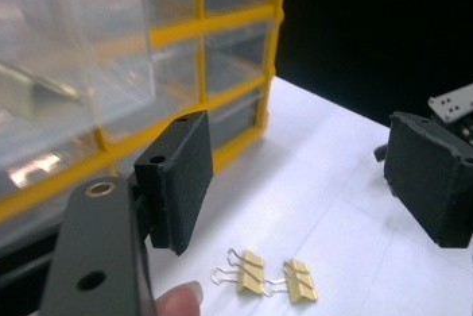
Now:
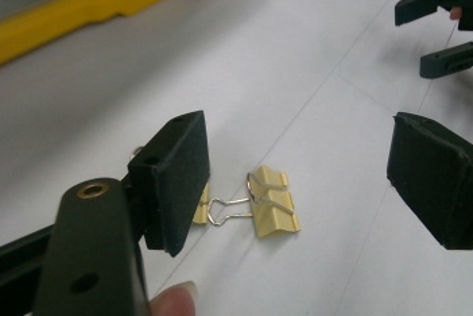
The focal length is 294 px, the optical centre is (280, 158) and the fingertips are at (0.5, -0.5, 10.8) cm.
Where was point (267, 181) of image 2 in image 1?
[295, 267]
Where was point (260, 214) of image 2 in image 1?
[292, 288]
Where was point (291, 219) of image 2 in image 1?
[312, 292]
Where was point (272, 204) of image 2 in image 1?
[299, 280]
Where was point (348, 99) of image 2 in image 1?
[348, 213]
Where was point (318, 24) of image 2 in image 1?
[327, 165]
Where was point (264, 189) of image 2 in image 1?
[294, 272]
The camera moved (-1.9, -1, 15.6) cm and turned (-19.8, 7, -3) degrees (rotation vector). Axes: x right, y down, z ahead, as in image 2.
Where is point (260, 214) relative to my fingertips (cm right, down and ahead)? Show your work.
In image 1: (292, 288)
Lens distortion: small
Corrected for the turn = (292, 288) rotated by (19.8, -7, 3) degrees = (252, 179)
Parallax in y = 179 - 214 = -35 px
Pixels from centre = 179 - 158 = 21 px
Depth = (focal length * move down - pixels from centre * move ahead) / parallax = (294 * (-1) - 21 * 15.6) / (-35) = (-294 - 327.6) / (-35) = -621.6 / (-35) = 17.8 cm
Right of the camera = (x - centre x) * depth / focal length = (260 - 280) * 17.8 / 294 = -1.2 cm
Down from the camera = (y - centre y) * depth / focal length = (214 - 158) * 17.8 / 294 = 3.4 cm
From the fingertips = (right, down, depth) - fingertips = (-1.2, 3.4, 17.8) - (0.5, -0.5, 10.8) = (-1.7, 3.9, 7.0) cm
Would closing now pinch that exact spot? no
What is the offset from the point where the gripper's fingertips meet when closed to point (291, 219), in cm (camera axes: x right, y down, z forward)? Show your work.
In image 1: (312, 292)
Lens distortion: small
Corrected for the turn = (312, 292) rotated by (19.8, -7, 3) degrees = (271, 182)
Parallax in y = 182 - 219 = -37 px
Pixels from centre = 182 - 158 = 24 px
Depth = (focal length * move down - pixels from centre * move ahead) / parallax = (294 * (-1) - 24 * 15.6) / (-37) = (-294 - 374.4) / (-37) = -668.4 / (-37) = 18.1 cm
Right of the camera = (x - centre x) * depth / focal length = (291 - 280) * 18.1 / 294 = 0.7 cm
Down from the camera = (y - centre y) * depth / focal length = (219 - 158) * 18.1 / 294 = 3.8 cm
From the fingertips = (right, down, depth) - fingertips = (0.7, 3.8, 18.1) - (0.5, -0.5, 10.8) = (0.2, 4.3, 7.3) cm
Would closing now pinch that exact spot? no
